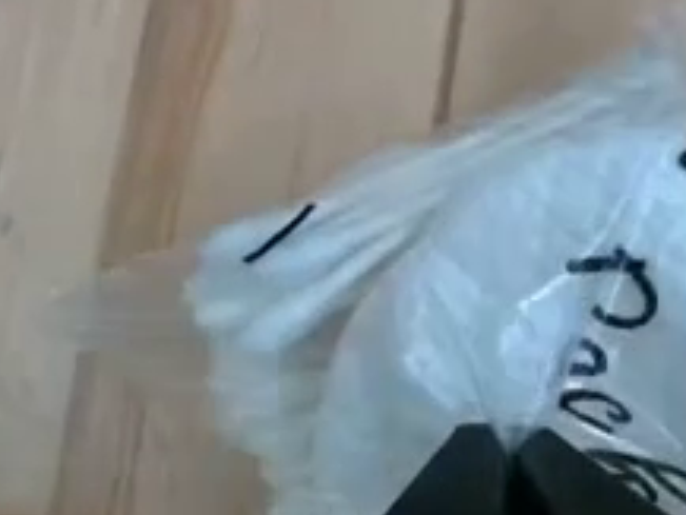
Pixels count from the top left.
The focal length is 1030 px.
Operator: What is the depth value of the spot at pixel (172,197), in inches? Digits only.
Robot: 5.9
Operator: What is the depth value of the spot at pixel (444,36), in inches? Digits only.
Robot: 6.1
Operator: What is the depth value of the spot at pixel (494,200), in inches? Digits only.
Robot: 4.7
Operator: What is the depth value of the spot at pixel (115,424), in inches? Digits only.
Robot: 5.6
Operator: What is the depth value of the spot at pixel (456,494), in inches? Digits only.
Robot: 3.4
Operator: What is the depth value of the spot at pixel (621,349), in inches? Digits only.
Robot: 4.6
